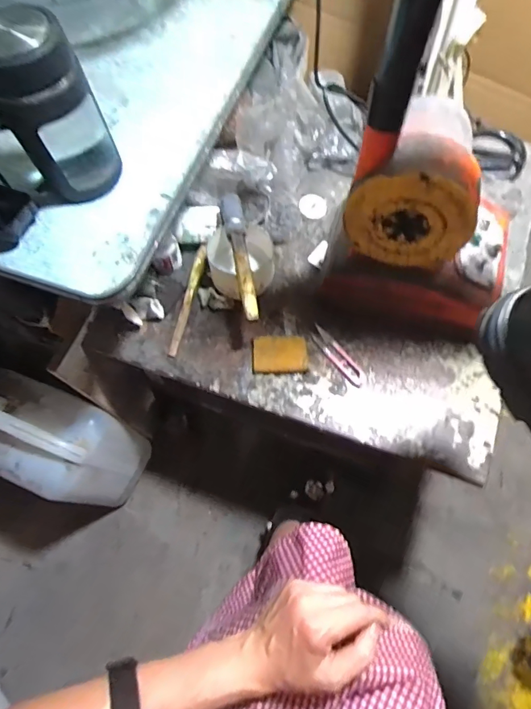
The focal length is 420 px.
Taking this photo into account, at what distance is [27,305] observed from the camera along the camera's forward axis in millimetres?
738

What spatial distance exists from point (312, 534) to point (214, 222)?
431 millimetres

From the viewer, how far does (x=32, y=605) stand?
0.80 m

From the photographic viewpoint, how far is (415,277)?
1.739 feet

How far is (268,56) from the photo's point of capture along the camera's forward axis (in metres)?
0.68

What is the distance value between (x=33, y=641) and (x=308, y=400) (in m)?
0.72

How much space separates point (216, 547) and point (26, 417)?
440mm

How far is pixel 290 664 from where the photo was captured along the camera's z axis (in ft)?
1.08

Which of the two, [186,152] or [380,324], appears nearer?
[186,152]

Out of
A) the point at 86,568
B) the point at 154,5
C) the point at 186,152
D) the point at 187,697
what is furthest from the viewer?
the point at 86,568

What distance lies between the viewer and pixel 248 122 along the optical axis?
0.60 metres

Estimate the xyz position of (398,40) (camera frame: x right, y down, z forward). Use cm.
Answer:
(9.7, -22.8, 30.5)

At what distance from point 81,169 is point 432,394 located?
18.85 inches

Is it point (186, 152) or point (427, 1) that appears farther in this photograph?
point (186, 152)

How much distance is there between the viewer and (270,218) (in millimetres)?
634

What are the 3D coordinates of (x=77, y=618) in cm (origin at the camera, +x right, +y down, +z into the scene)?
(-35.6, 50.1, 79.5)

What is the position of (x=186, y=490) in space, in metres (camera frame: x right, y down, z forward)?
(-0.163, 0.283, 0.870)

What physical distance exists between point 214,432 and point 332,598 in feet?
1.78

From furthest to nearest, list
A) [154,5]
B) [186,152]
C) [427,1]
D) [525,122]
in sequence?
[525,122] > [154,5] > [186,152] > [427,1]

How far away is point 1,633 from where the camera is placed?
2.607 ft

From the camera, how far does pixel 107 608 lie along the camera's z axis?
31.66 inches

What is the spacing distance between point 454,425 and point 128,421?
52.0 cm
